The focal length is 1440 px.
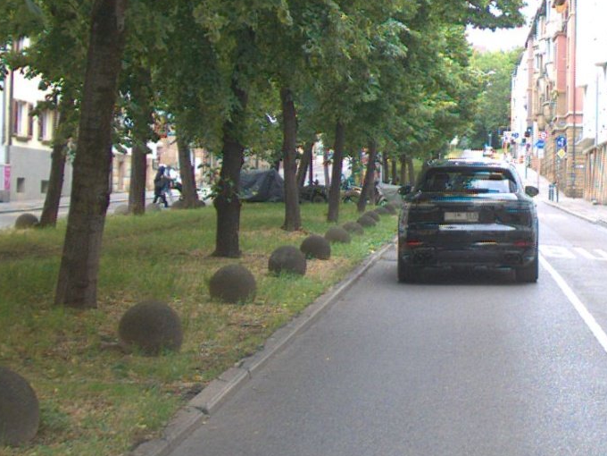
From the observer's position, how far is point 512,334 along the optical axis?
45.9 feet

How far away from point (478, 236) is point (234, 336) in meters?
6.89

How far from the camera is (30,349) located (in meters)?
10.8

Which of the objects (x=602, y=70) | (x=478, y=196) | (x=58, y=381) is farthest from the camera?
(x=602, y=70)

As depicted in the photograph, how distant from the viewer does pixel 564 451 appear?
8169mm

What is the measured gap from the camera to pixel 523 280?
19642 millimetres

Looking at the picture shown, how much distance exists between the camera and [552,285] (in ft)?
65.8

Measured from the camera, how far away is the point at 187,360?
10703mm

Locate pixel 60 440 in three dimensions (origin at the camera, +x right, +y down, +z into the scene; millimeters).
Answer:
(-1247, 1045, 7787)

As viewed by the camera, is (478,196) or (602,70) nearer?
(478,196)

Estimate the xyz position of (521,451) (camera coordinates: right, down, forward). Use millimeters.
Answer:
(1251, 1224, 8236)

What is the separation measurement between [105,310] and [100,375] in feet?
10.5

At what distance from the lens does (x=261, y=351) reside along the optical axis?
11.9m

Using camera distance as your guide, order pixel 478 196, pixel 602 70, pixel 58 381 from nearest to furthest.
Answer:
pixel 58 381 → pixel 478 196 → pixel 602 70

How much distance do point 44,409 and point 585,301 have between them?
11227mm

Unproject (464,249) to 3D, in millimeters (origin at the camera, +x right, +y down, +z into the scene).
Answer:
(2115, 268, 18951)

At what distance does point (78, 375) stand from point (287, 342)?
10.1 feet

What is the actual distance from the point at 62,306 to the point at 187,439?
5.15 meters

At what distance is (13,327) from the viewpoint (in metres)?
11.5

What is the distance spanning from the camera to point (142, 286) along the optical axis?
15957 millimetres

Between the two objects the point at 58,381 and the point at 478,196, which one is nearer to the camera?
the point at 58,381

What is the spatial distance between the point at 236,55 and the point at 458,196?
12.1 ft
